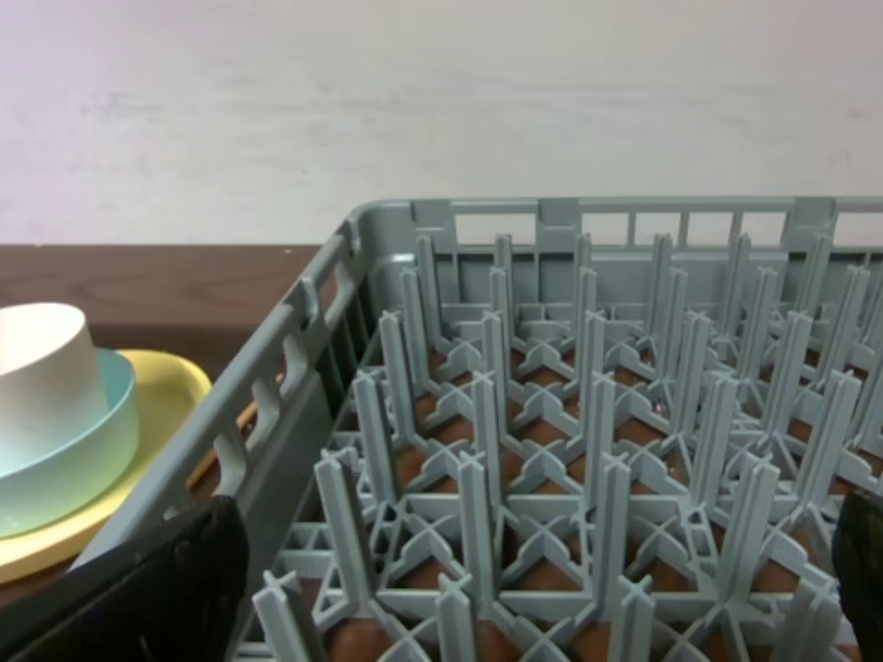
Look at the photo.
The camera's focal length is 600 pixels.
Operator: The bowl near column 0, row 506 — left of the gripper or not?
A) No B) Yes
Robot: B
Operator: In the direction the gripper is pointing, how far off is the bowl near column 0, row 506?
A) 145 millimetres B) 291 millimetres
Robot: A
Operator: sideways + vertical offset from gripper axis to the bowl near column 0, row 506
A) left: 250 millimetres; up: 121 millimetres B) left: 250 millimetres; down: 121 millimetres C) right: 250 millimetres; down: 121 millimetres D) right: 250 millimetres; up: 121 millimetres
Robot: B
